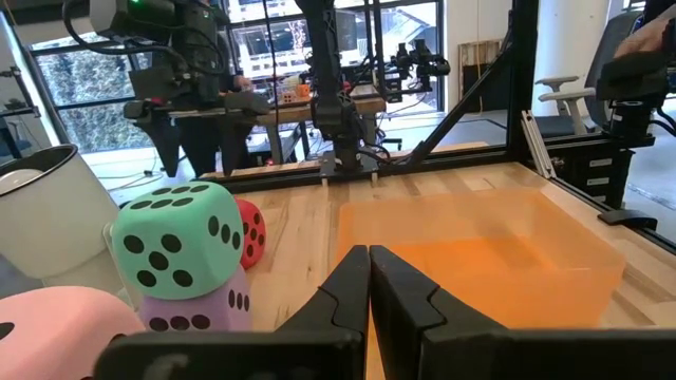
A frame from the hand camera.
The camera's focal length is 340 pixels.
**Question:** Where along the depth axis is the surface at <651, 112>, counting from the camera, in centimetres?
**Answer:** 69.0 cm.

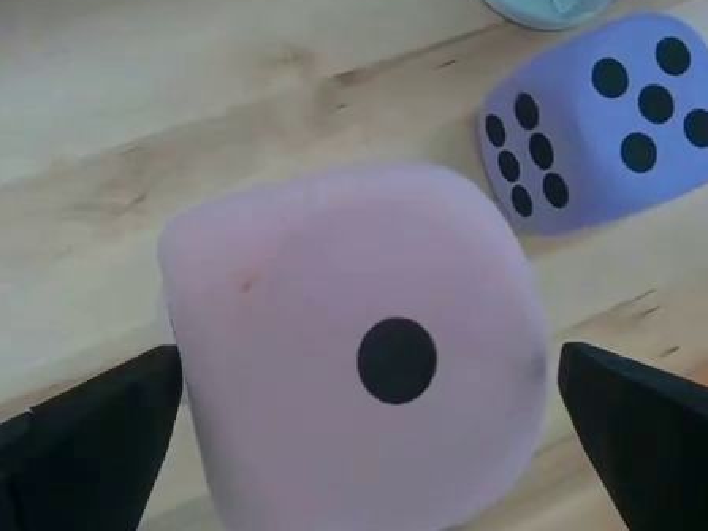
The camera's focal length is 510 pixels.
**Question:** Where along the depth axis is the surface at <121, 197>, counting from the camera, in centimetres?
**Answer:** 24.7 cm.

